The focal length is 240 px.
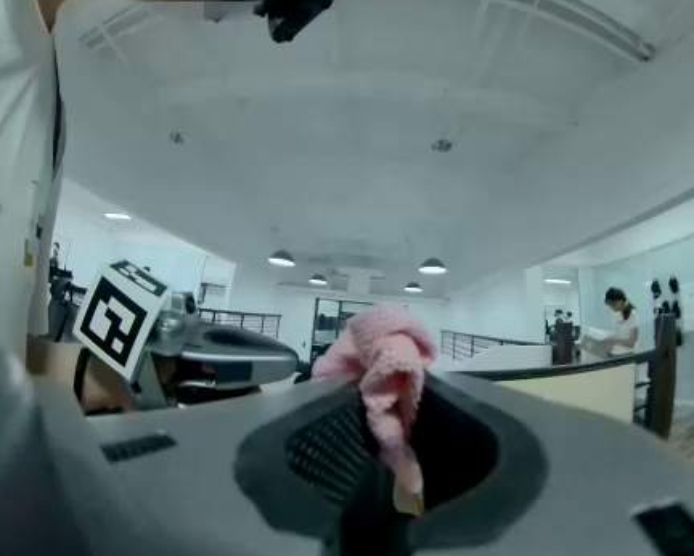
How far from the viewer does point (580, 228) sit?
73.02 inches

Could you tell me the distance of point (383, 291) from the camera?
7632 mm

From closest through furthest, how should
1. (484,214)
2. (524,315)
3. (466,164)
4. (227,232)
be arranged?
(466,164)
(524,315)
(484,214)
(227,232)

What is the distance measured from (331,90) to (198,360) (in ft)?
9.79

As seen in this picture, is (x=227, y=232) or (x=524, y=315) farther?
(x=227, y=232)

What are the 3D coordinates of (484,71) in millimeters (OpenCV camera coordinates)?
(1273, -2051, 1616)

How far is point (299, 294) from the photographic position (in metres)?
7.57

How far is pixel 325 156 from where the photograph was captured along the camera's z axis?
329.3 centimetres

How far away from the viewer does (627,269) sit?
2364mm

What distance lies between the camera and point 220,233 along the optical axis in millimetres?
5145

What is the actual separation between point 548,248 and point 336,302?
20.046 ft

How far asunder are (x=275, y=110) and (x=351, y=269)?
489.8 centimetres

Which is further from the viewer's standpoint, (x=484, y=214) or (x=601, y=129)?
(x=484, y=214)

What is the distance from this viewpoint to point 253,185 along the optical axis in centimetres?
412.1

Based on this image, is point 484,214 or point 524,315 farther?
point 484,214

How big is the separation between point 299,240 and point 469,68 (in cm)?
494.7

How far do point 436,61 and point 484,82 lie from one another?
1.885 feet

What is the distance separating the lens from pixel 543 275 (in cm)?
329.1

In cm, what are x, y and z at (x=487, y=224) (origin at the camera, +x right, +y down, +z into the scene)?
(273.3, -102.4, 412.3)

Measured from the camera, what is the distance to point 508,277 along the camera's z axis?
3943 mm

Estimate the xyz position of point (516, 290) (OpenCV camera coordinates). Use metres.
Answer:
(3.012, 0.298, 3.694)

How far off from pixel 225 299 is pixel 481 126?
635.2 centimetres

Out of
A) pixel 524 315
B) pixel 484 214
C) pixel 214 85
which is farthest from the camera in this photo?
pixel 484 214
